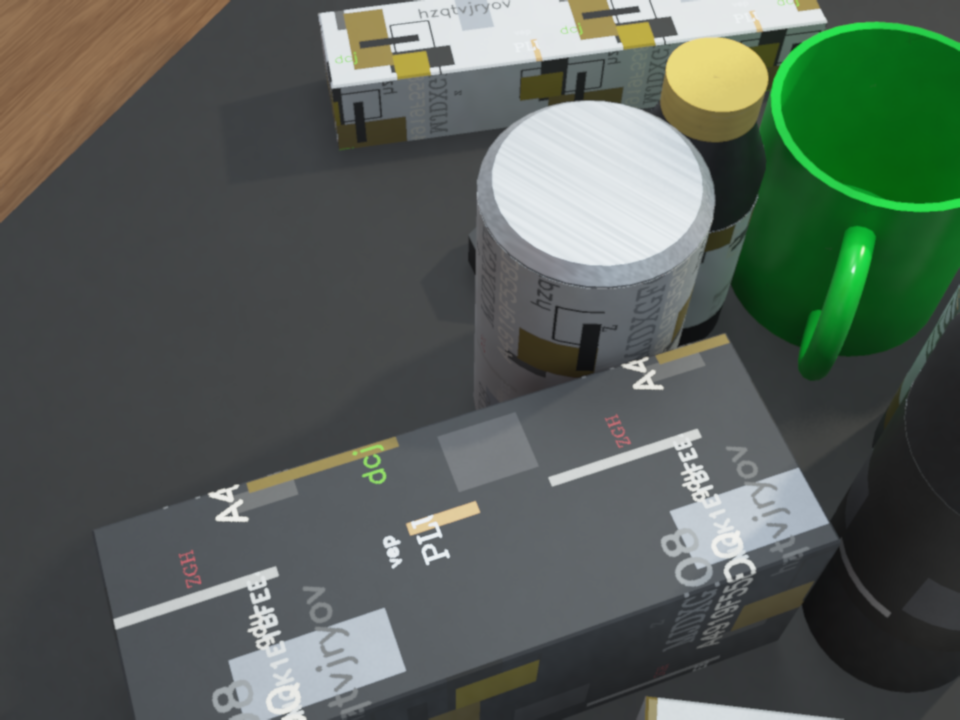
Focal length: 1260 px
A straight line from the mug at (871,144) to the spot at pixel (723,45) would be 0.13 m long.
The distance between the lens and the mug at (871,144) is 0.48 m.
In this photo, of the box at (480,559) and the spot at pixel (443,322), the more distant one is the spot at pixel (443,322).
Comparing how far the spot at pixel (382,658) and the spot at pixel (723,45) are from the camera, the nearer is the spot at pixel (382,658).
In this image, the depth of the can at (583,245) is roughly 0.34 m.
